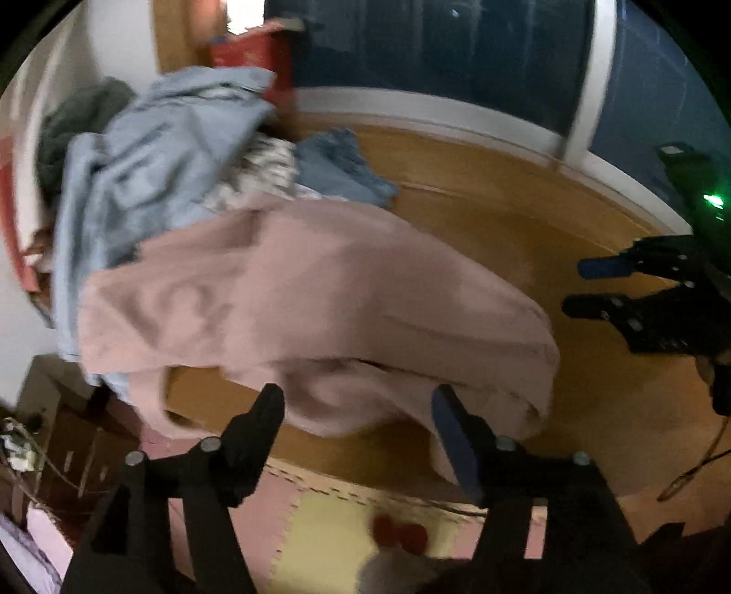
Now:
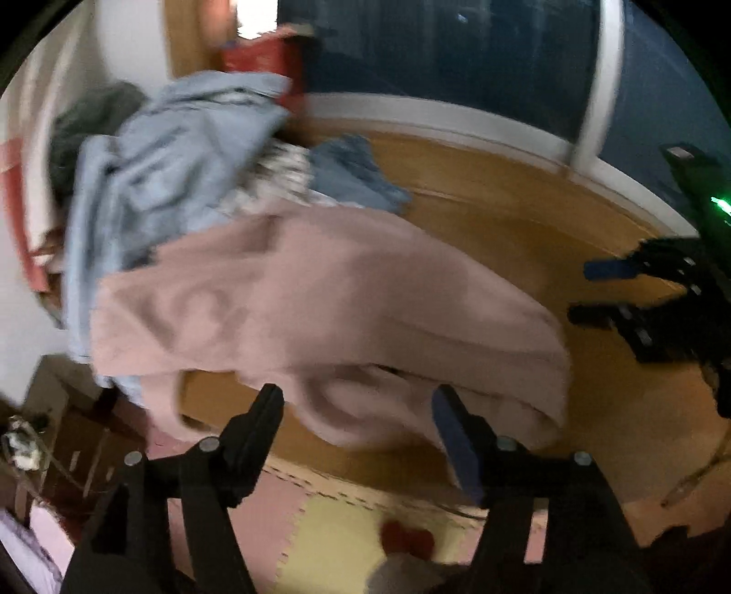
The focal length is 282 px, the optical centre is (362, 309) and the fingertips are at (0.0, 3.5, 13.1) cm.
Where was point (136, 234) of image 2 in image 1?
[121, 231]
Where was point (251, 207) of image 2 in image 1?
[235, 202]
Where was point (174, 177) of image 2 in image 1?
[159, 173]
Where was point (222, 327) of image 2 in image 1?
[206, 322]
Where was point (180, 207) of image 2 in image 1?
[165, 203]
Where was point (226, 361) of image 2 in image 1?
[210, 356]
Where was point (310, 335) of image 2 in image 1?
[294, 329]
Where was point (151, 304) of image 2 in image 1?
[135, 301]
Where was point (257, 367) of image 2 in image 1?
[241, 362]
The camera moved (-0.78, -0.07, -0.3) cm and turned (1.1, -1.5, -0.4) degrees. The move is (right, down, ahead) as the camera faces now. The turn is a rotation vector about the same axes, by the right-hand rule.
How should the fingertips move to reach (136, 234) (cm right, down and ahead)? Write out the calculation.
Same point in image 1: (121, 231)
Lens distortion: too large to triangulate
Depth ≈ 20.5 cm
Right of the camera ≈ -22.5 cm
Down from the camera ≈ -7.5 cm
From the fingertips = (right, down, depth) − fingertips = (-22.5, -7.5, 20.5) − (0.0, 3.5, 13.1) = (-22.5, -11.0, 7.4) cm
Would the fingertips close on that exact spot? no
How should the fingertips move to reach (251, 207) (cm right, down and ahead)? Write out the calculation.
Same point in image 1: (235, 202)
Lens distortion: too large to triangulate
Depth ≈ 27.5 cm
Right of the camera ≈ -12.0 cm
Down from the camera ≈ -11.1 cm
From the fingertips = (right, down, depth) − fingertips = (-12.0, -11.1, 27.5) − (0.0, 3.5, 13.1) = (-12.0, -14.6, 14.4) cm
Would the fingertips close on that exact spot? no
